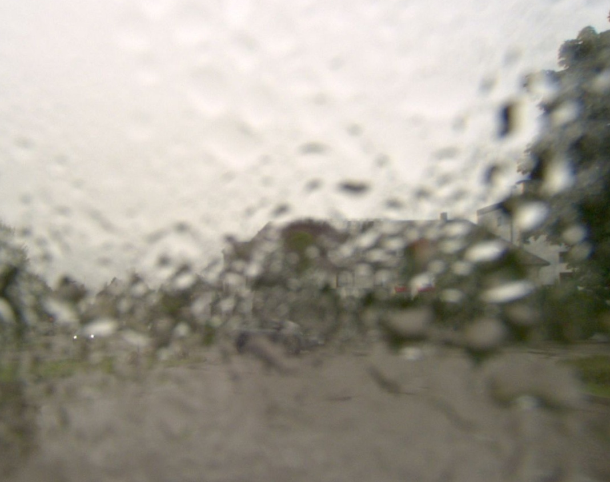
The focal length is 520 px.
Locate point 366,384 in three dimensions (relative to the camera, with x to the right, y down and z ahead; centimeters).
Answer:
(129, 325, 1191)

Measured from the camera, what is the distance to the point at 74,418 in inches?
301

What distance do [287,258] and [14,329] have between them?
23.7 metres

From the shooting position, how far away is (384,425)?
7.56 metres

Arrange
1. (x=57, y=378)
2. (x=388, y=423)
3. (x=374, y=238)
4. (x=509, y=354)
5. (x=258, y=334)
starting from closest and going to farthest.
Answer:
(x=388, y=423)
(x=57, y=378)
(x=258, y=334)
(x=509, y=354)
(x=374, y=238)

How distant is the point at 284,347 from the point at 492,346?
15.8 metres

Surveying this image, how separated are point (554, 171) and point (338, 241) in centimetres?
4666

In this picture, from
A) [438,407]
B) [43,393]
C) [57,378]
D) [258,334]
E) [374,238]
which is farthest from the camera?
[374,238]

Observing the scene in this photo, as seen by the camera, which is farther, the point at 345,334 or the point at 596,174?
the point at 345,334

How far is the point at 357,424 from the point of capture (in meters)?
7.62

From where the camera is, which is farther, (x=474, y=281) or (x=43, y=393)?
(x=474, y=281)

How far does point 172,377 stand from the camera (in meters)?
13.0

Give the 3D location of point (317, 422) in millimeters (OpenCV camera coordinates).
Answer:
(144, 2719, 7674)

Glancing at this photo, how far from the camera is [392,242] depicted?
2342 inches

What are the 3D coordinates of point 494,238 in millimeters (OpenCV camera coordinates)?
(19931, 285, 63737)

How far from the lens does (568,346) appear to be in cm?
3255

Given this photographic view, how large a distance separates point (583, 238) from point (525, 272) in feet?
178

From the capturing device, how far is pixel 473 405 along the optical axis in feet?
30.1

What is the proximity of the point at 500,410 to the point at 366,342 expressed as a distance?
24296mm

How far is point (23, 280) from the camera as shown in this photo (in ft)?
54.3

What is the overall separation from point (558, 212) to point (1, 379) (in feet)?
44.7

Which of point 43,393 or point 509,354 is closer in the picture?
point 43,393

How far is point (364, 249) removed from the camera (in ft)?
205
